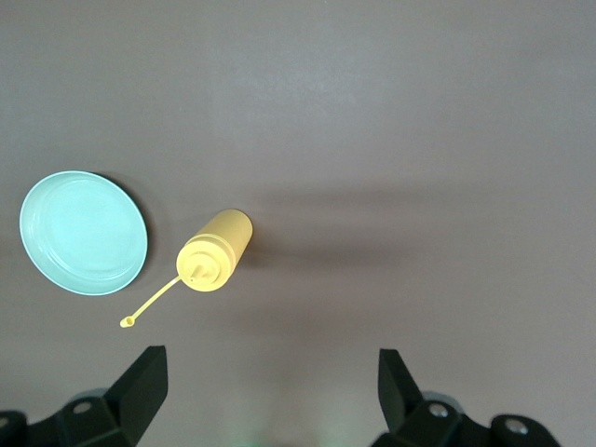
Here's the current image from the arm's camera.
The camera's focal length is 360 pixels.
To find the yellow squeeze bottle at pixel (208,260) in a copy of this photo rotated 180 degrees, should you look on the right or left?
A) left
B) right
B
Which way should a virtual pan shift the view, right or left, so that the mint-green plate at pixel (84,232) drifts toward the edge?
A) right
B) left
A
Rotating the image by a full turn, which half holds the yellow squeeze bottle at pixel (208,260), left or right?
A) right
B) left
B
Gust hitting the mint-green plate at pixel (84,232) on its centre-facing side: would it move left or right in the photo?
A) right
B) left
B
